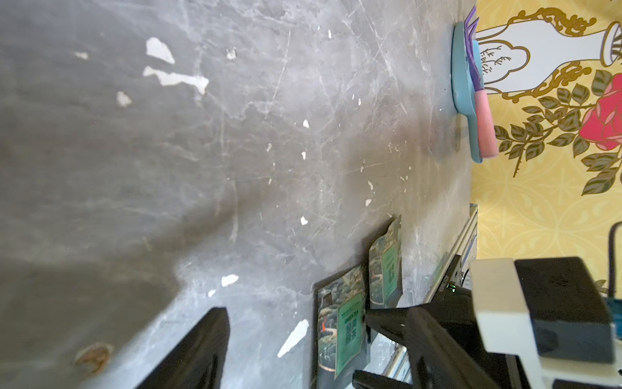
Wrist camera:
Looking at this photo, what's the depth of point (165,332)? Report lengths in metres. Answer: 0.107
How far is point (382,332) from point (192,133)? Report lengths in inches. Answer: 8.0
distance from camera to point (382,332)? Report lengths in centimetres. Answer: 21.7
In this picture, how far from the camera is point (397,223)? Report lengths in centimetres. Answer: 26.7
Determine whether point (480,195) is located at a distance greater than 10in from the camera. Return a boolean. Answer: True
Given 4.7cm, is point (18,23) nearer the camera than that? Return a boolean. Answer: False
